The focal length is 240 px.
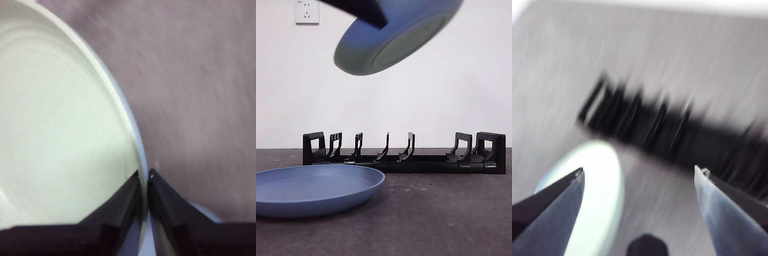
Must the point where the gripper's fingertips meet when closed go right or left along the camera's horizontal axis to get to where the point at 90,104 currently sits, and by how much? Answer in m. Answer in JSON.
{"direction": "left", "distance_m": 0.030}

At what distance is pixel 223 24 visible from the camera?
34.6 centimetres

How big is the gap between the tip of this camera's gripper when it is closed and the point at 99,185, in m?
0.035

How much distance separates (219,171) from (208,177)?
17 mm

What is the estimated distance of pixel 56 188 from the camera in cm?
17.6

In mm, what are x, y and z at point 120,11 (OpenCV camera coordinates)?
(-15, -246, 519)

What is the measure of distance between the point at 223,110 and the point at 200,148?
60 millimetres

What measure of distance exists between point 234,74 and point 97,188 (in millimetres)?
257

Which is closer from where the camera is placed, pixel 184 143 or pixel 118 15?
pixel 184 143

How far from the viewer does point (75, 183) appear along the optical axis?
0.542 ft

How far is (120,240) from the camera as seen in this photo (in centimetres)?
7.4

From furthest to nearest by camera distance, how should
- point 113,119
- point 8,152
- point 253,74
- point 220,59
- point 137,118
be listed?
1. point 137,118
2. point 220,59
3. point 253,74
4. point 8,152
5. point 113,119

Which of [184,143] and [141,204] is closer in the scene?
[141,204]

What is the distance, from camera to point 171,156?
35.6cm

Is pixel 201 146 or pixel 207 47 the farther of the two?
pixel 207 47

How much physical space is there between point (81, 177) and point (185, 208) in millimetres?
89

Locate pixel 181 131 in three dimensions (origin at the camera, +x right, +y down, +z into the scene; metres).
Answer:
(0.079, 0.004, 0.354)

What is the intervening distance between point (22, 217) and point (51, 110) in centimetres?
10.4

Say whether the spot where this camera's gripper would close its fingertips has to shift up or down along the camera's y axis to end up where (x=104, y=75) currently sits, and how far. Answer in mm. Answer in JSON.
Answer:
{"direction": "up", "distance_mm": 50}

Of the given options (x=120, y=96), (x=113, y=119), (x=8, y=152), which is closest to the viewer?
(x=120, y=96)

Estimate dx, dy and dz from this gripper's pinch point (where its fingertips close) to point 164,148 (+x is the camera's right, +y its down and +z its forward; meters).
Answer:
(0.046, 0.004, 0.235)

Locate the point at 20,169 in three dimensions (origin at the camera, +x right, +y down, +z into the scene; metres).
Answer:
(-0.082, 0.032, 0.192)

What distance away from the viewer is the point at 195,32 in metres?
0.377

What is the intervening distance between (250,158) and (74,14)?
57.4 cm

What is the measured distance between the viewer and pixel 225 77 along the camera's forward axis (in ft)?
1.074

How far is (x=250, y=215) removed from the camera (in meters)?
0.268

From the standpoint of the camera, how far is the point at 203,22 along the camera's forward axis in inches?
14.55
